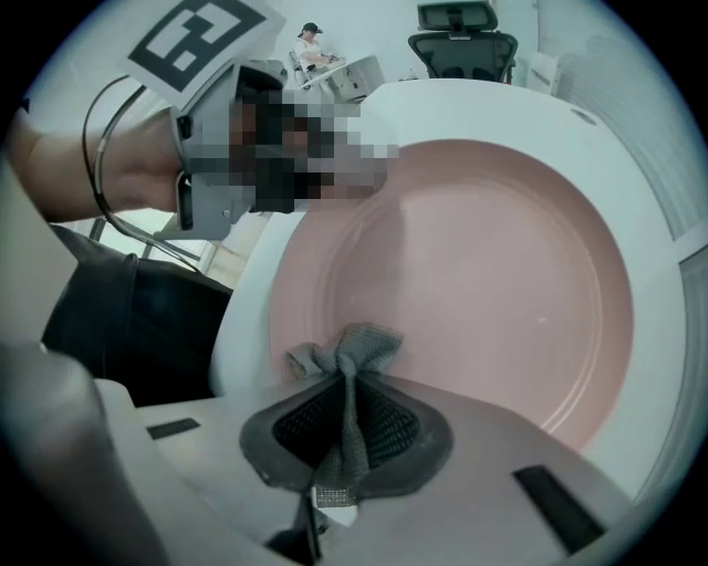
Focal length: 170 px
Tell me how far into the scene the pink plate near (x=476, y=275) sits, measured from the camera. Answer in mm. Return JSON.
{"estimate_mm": 99}
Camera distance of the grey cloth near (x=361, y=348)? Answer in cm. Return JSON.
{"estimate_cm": 11.1}
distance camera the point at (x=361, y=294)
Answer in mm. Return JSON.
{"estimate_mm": 127}
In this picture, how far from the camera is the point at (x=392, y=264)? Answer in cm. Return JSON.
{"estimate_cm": 12.6}
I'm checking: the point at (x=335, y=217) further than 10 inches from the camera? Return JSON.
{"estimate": false}
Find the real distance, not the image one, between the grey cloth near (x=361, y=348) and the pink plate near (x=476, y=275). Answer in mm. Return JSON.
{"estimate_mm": 94}
